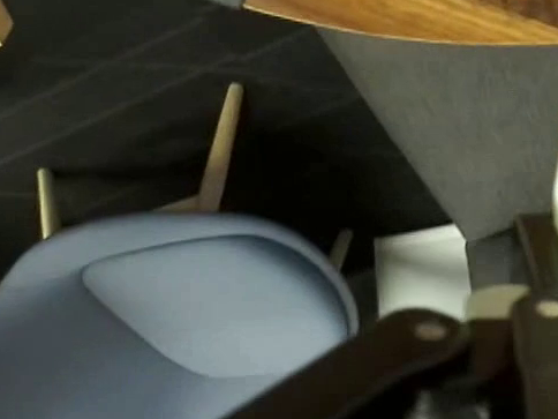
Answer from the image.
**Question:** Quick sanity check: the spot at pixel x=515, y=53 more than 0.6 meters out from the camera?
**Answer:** Yes

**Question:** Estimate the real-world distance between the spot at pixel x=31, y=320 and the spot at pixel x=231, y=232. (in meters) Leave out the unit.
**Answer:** 0.47

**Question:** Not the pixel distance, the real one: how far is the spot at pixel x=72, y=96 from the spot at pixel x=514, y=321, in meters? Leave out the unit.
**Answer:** 1.83

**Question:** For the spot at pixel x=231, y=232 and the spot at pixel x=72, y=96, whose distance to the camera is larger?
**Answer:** spot at pixel x=72, y=96

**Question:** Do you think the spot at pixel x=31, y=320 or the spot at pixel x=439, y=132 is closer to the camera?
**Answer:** spot at pixel x=439, y=132

